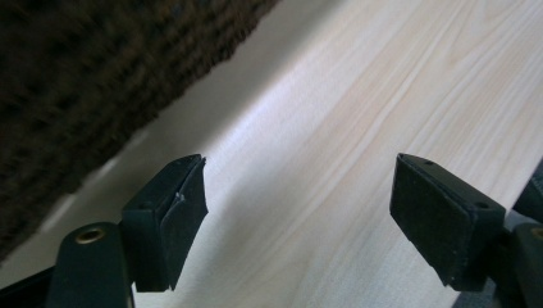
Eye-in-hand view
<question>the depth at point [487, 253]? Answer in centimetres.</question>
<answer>6.6 cm</answer>
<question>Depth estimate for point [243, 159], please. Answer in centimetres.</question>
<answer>14.3 cm</answer>
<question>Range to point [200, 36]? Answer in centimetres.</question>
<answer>12.3 cm</answer>
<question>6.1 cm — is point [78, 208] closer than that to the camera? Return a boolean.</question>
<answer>false</answer>
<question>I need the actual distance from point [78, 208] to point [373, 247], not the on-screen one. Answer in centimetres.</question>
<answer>14.5 cm</answer>
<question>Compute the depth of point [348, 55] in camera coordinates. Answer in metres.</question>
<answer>0.160 m</answer>
